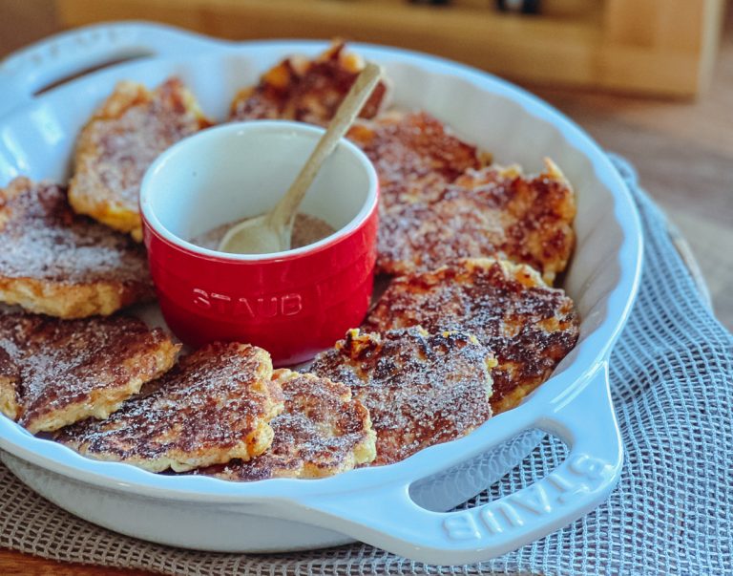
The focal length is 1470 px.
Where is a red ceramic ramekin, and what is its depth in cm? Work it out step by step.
Location: (264, 281)
Edge pixels: (157, 159), (360, 321)
Size in pixels = √((360 − 157)² + (321 − 159)²) = 260 px
True size ≈ 10.1 cm
Depth = focal length × true size ÷ size in pixels = 1470 × 10.1 ÷ 260 = 57.1 cm
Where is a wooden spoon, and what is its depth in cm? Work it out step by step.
Location: (287, 206)
Edge pixels: (247, 252), (381, 69)
Size in pixels = √((381 − 247)² + (252 − 69)²) = 227 px
True size ≈ 9.2 cm
Depth = focal length × true size ÷ size in pixels = 1470 × 9.2 ÷ 227 = 59.6 cm
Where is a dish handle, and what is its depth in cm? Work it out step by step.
Location: (509, 509)
Edge pixels: (363, 541), (620, 443)
Size in pixels = √((620 − 363)² + (541 − 443)²) = 275 px
True size ≈ 8.9 cm
Depth = focal length × true size ÷ size in pixels = 1470 × 8.9 ÷ 275 = 47.6 cm
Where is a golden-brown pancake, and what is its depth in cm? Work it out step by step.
Location: (190, 414)
Edge pixels: (79, 452), (276, 385)
Size in pixels = √((276 − 79)² + (452 − 385)²) = 208 px
True size ≈ 7.3 cm
Depth = focal length × true size ÷ size in pixels = 1470 × 7.3 ÷ 208 = 51.6 cm
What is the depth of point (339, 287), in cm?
56.7
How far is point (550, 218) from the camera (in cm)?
61.7
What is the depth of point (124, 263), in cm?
61.0
